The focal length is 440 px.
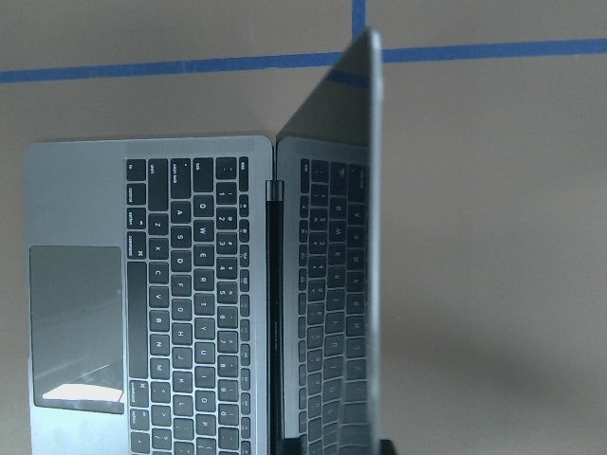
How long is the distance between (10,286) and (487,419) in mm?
401

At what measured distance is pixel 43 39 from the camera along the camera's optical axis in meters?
0.369

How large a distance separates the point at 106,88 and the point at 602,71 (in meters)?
0.370

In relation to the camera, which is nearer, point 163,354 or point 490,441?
point 490,441

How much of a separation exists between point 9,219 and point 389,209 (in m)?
0.321

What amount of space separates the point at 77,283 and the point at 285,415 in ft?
0.654

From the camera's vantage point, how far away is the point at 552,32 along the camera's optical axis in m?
0.302

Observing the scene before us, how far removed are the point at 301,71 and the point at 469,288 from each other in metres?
0.203

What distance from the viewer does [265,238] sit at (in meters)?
0.335

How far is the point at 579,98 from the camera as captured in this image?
301mm

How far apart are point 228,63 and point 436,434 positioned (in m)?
0.322

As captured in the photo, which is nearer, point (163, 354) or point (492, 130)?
point (492, 130)

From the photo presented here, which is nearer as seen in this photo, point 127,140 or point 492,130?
point 492,130

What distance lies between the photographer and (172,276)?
1.139ft

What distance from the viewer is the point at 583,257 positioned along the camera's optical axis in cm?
30.4

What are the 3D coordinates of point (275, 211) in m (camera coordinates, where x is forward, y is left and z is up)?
(0.333, 0.021, 0.013)

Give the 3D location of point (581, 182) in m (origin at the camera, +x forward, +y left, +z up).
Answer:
(0.302, -0.192, 0.032)

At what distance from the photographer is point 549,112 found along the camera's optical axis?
0.997 feet

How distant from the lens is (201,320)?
1.132 feet

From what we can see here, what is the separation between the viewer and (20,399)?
38.5 cm

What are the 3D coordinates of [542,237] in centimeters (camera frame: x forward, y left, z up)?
(30.8, -16.8, -0.6)
